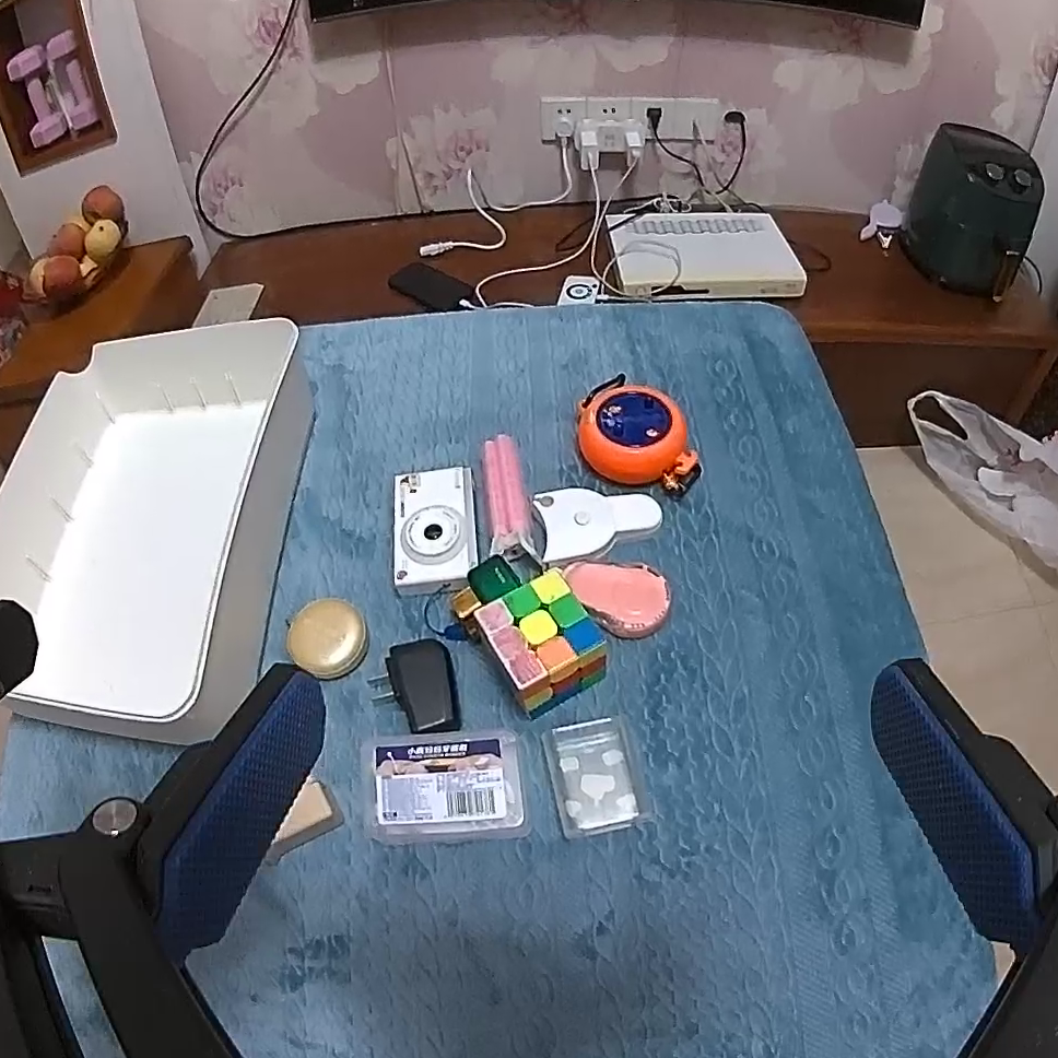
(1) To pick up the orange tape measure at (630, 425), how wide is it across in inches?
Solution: 3.6 inches.
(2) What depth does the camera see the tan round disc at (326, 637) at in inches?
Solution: 15.2 inches.
